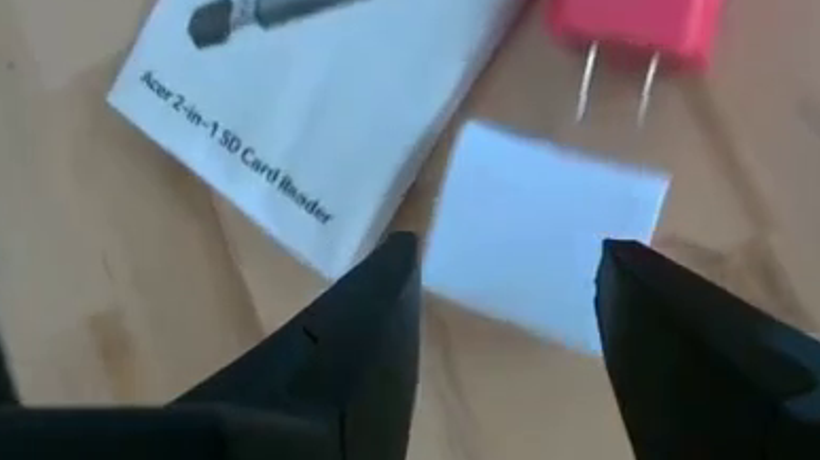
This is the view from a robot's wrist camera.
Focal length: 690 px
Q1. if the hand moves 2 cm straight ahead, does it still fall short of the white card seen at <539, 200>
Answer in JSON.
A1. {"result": true}

